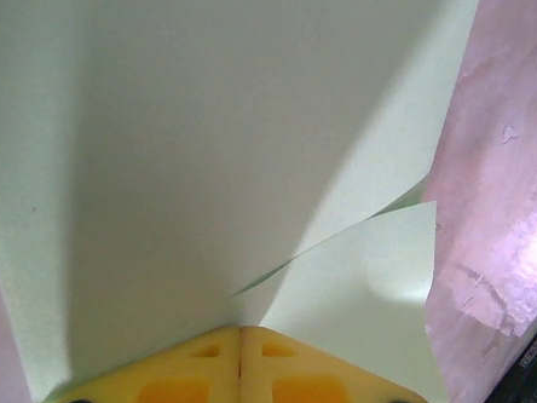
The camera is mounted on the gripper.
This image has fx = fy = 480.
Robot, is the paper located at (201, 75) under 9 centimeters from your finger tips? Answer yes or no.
Yes

